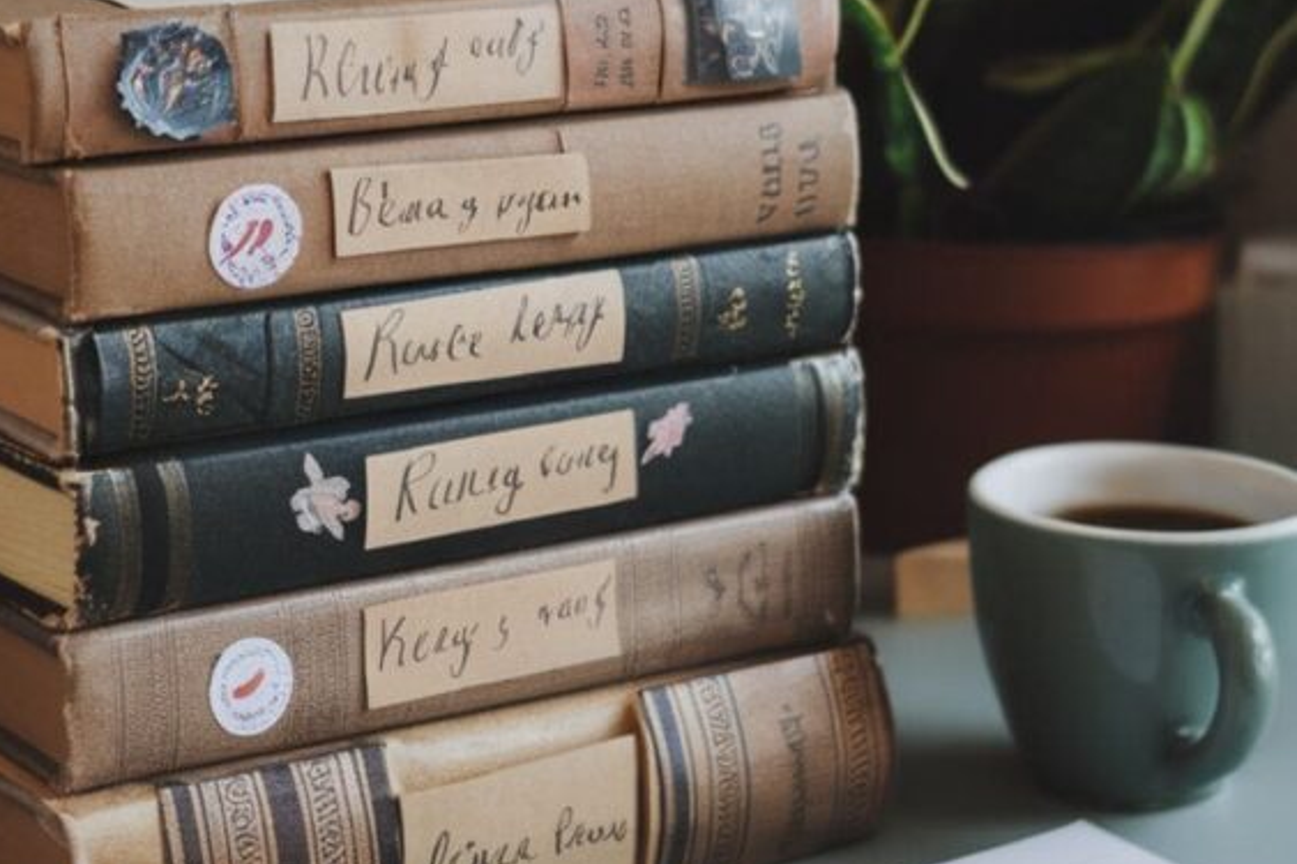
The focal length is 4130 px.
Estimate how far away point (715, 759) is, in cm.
101.2
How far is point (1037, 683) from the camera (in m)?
1.053
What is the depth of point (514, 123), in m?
0.980
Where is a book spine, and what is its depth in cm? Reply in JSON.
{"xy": [441, 58], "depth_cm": 96.1}
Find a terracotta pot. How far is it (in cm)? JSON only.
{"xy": [1021, 358], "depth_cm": 123.2}
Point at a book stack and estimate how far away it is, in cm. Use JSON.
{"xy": [328, 438], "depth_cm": 95.7}
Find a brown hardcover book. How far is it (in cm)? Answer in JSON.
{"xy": [339, 830], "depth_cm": 95.6}
